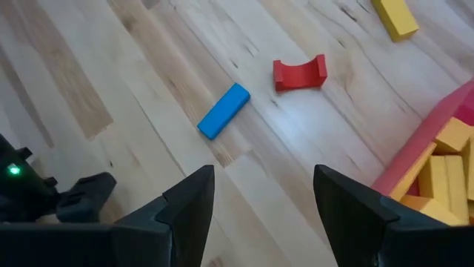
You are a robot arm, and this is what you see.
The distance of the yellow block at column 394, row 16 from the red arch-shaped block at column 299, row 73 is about 5.4 inches.
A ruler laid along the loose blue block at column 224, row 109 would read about 3.0 inches.
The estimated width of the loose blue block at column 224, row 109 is 1.1 inches.
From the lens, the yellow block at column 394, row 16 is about 11.6 inches away.
